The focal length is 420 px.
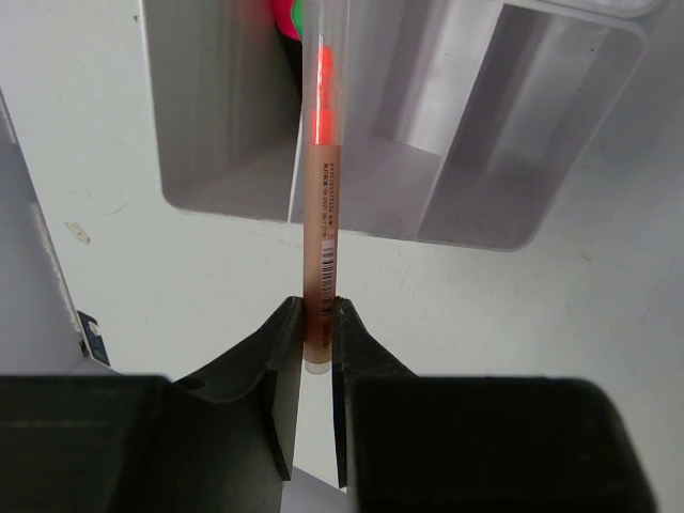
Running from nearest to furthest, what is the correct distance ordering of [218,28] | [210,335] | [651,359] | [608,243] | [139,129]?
[218,28] < [608,243] < [651,359] < [139,129] < [210,335]

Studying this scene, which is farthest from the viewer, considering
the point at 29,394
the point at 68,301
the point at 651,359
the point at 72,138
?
the point at 68,301

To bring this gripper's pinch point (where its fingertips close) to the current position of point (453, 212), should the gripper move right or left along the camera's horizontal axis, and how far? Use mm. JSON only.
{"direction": "right", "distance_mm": 64}

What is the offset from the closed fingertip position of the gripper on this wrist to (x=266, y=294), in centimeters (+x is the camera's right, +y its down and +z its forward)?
(-5.7, 1.5, 24.0)

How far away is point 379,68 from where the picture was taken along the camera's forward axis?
0.754ft

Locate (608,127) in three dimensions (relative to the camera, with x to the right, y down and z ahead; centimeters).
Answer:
(13.9, -6.7, 21.0)

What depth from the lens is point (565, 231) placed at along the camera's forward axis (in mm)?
248

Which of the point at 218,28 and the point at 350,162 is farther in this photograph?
the point at 350,162

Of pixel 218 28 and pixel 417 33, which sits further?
pixel 417 33

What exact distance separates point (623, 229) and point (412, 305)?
0.488ft

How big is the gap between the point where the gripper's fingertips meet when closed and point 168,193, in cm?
7.7

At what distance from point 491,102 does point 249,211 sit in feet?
0.465

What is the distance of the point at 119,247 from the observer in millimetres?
441

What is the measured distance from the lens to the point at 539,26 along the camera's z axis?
19.5 cm

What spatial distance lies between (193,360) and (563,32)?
0.483 meters

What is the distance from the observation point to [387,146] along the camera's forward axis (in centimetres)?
24.6

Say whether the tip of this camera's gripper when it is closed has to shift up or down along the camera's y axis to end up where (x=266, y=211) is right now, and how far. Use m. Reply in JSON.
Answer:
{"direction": "up", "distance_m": 0.038}

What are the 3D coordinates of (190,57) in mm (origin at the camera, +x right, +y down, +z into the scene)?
(-51, -73, 149)

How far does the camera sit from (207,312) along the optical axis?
443 mm

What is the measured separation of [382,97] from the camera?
0.794 ft

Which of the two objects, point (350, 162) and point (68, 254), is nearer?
point (350, 162)

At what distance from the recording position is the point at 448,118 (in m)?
0.235

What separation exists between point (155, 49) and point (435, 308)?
9.94 inches

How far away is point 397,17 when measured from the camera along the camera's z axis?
21.5 cm

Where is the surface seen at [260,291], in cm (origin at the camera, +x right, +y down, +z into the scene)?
(-6.8, 2.9, 39.0)

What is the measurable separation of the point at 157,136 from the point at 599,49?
0.649 ft

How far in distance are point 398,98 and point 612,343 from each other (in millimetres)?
214
